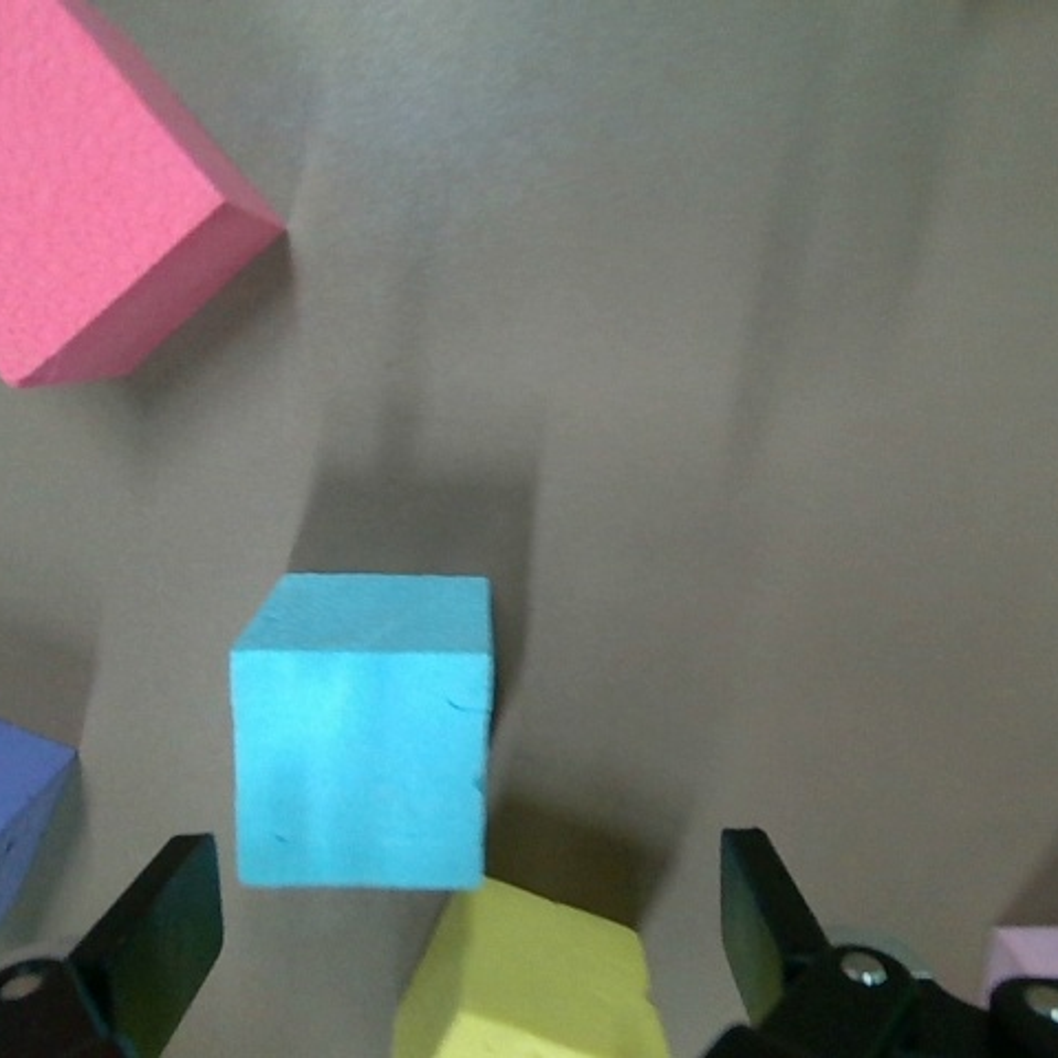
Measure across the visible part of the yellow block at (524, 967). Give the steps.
True size ≈ 7.2 cm
Edges: (417, 967), (646, 967)
Size in pixels = 646 − 417 = 229 px
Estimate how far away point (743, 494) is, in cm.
24.5
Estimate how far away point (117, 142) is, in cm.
16.3
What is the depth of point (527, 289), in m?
0.229
